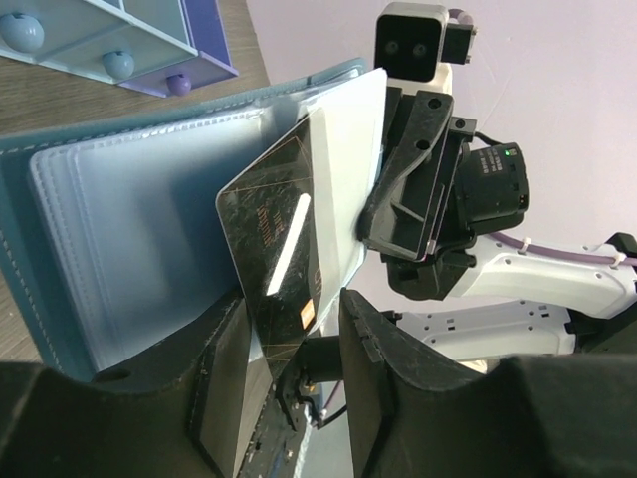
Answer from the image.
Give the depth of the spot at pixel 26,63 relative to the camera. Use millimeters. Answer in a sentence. It's roughly 251 millimeters from the lens.
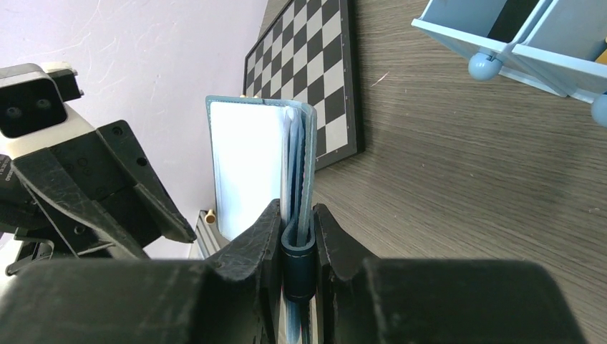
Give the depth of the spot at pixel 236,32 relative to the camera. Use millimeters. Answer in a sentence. It's roughly 702 millimeters from the lens.
